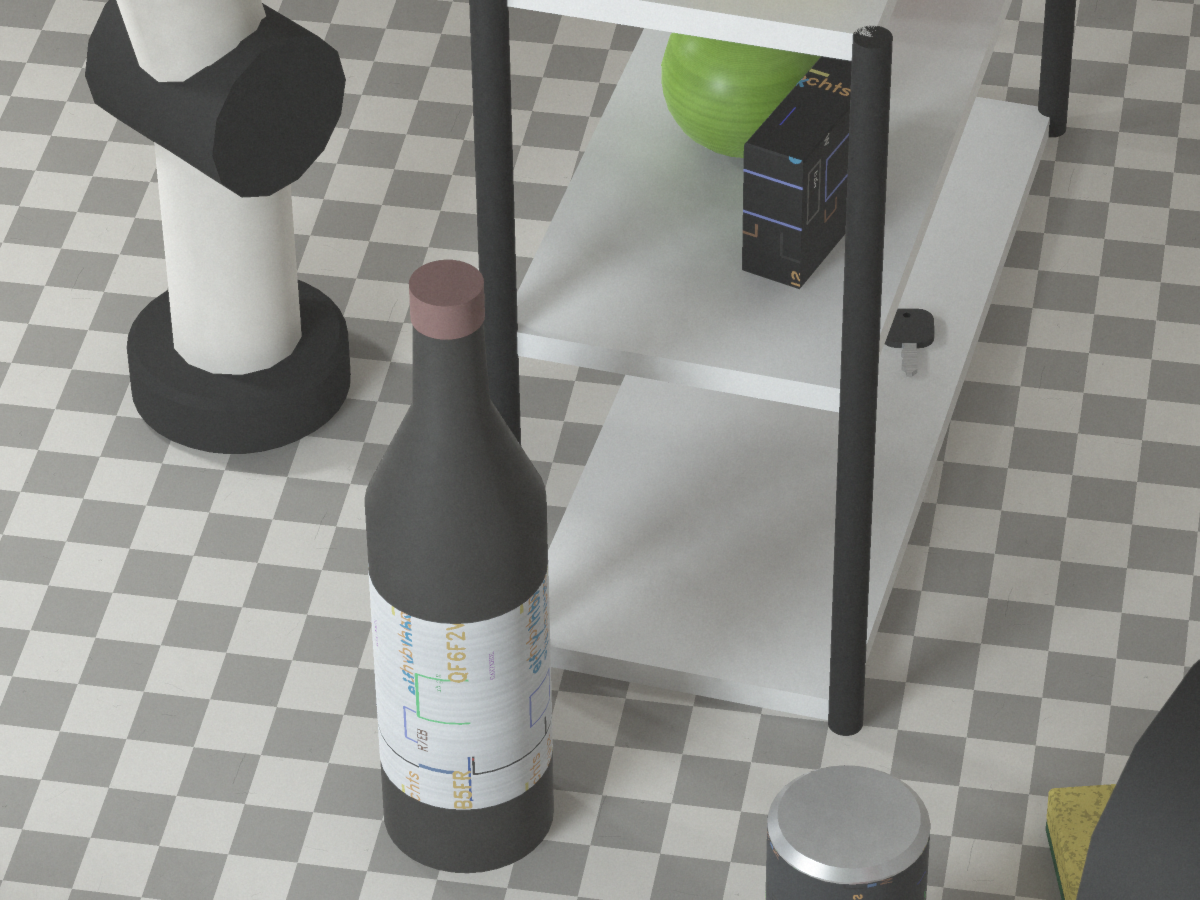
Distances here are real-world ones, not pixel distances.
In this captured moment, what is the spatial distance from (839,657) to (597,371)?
0.932 ft

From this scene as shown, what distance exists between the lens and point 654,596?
197.5cm

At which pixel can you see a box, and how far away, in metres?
(798, 177), 1.813 metres

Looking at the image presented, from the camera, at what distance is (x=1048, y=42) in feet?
7.301

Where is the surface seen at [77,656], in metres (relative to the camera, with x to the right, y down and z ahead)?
(-0.242, 0.096, 1.967)

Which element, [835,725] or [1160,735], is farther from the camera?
[835,725]

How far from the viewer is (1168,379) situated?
2.110m

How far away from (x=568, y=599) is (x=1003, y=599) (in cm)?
20.5

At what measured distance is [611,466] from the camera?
2045 mm

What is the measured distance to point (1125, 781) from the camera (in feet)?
3.066

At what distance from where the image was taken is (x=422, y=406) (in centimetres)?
172.0

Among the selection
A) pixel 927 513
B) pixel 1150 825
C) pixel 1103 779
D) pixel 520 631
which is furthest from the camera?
pixel 927 513

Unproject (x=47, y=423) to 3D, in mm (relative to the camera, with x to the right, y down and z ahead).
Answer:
(-273, -13, 2093)

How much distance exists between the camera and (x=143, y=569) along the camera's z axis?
2012 mm

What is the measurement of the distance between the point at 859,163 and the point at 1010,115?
56.0 cm

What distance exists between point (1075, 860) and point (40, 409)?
1.931ft

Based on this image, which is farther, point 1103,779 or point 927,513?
point 927,513

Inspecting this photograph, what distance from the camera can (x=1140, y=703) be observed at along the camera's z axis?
1937mm
